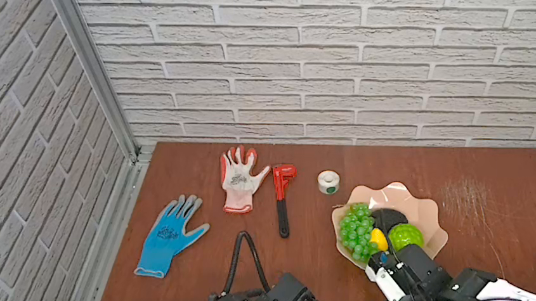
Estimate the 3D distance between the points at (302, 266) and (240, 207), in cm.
22.0
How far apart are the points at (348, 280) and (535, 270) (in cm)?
42.2
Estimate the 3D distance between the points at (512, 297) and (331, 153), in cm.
74.6
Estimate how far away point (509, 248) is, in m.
1.060
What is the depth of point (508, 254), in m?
1.051
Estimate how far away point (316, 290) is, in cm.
98.0
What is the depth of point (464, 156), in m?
1.257
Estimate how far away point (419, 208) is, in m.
1.068
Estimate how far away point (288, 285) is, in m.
0.694
